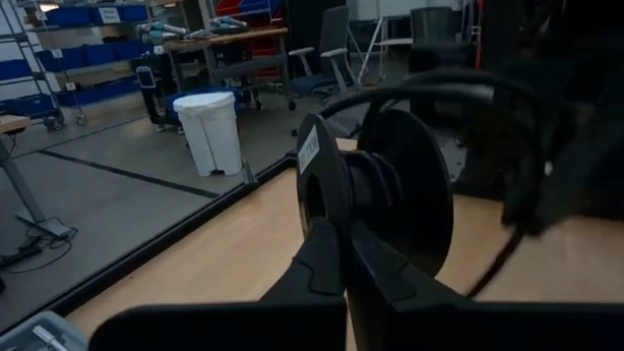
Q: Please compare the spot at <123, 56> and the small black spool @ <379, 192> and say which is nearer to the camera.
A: The small black spool @ <379, 192> is closer.
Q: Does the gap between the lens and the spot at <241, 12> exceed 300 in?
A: no
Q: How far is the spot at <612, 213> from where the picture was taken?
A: The spot at <612, 213> sits about 0.421 m away.
